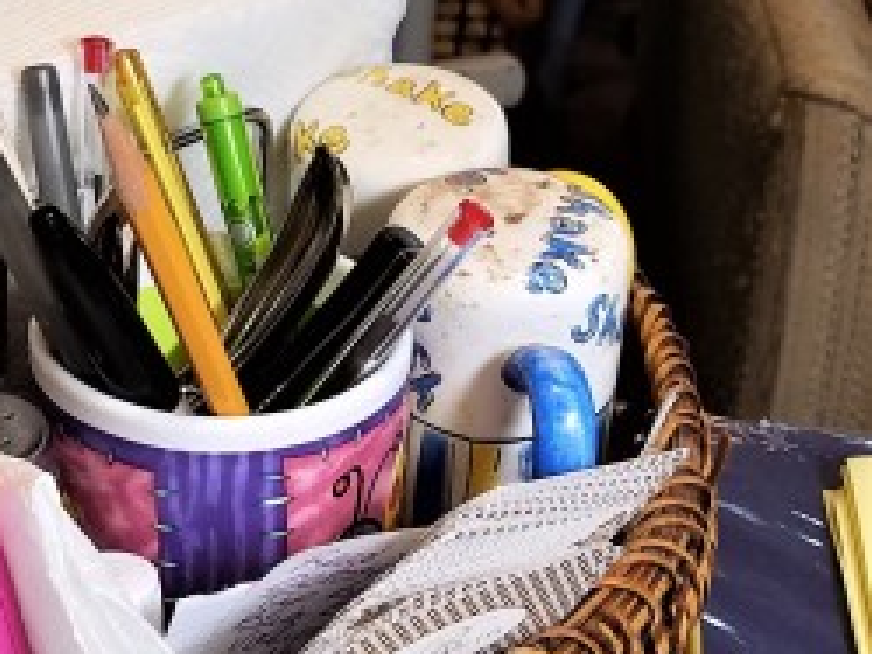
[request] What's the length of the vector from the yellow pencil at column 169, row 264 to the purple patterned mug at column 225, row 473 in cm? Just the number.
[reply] 5.2
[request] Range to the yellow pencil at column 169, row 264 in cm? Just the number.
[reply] 72.0
